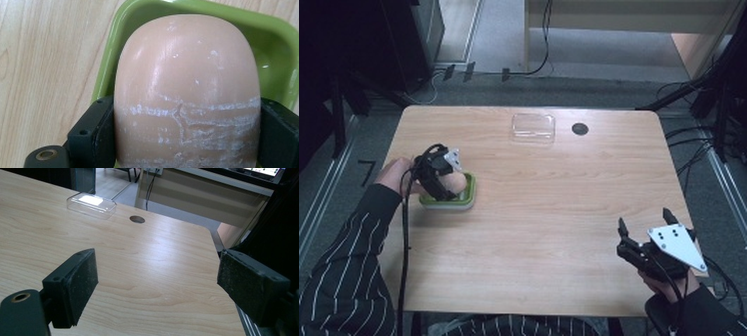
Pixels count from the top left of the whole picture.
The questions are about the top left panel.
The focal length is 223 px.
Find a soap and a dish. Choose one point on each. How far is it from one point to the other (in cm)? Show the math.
Soap: at (185, 113), depth ≈ 6.7 cm
Dish: at (283, 51), depth ≈ 10.0 cm
Gap across the image ≈ 5.5 cm
Depth gap = 10.0 − 6.7 = 3.3 cm
Distance = √(gap across the image² + depth gap²) = √(5.5² + 3.3²) = 6.4 cm
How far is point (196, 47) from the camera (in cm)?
6.8
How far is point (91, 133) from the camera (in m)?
0.068
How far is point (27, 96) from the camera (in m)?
0.150
